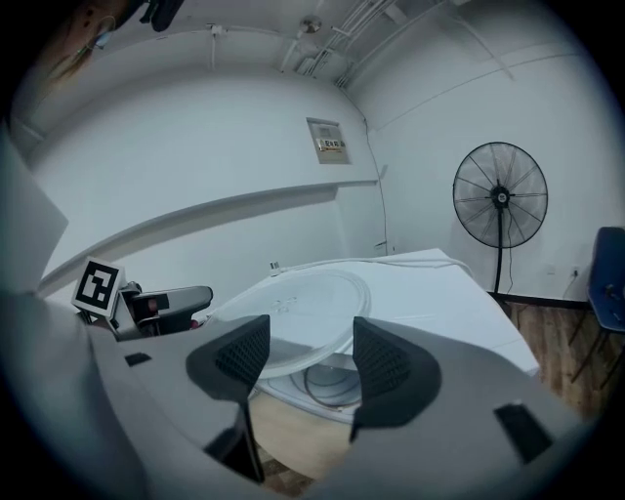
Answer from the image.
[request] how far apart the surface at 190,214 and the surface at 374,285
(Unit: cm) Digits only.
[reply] 127.6
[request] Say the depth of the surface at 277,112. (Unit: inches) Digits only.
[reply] 42.3
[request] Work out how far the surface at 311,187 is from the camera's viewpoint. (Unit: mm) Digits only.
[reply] 1352
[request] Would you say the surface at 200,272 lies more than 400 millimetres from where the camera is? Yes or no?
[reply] yes
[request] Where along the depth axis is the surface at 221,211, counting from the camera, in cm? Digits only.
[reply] 103.1
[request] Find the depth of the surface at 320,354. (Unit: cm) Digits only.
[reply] 12.2
